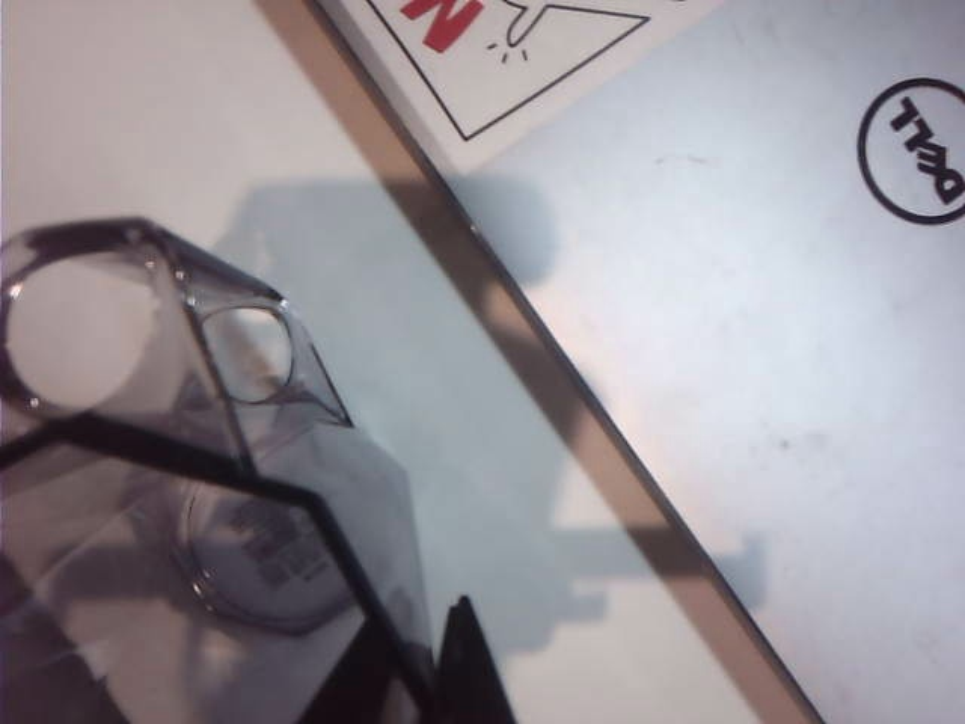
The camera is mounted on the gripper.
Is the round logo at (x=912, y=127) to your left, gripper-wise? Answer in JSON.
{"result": false}

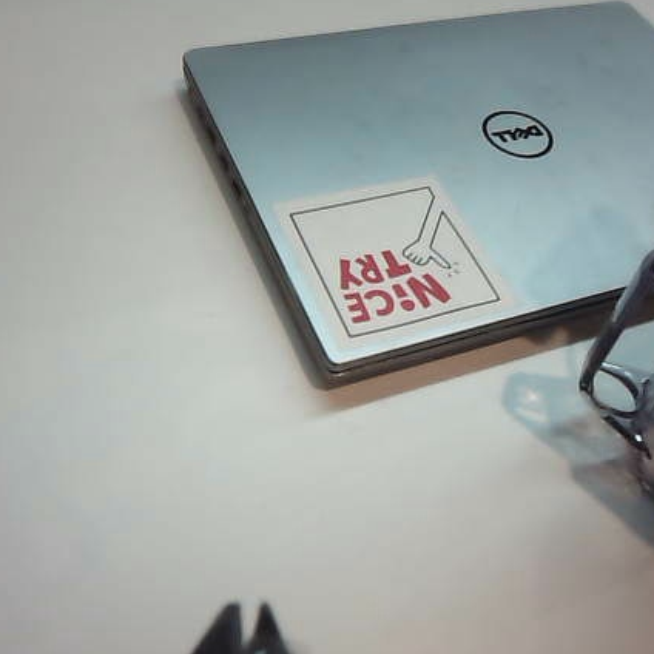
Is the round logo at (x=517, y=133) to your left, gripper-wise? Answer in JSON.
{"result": false}

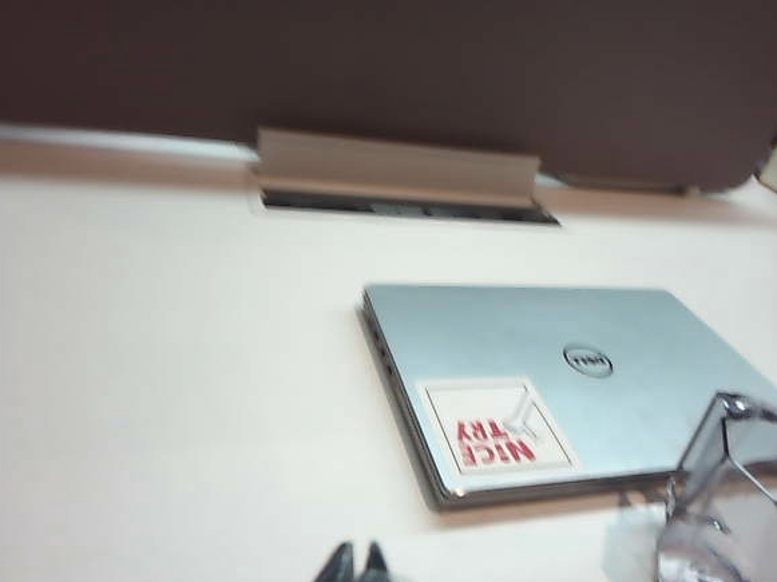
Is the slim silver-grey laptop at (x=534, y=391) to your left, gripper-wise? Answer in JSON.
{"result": false}

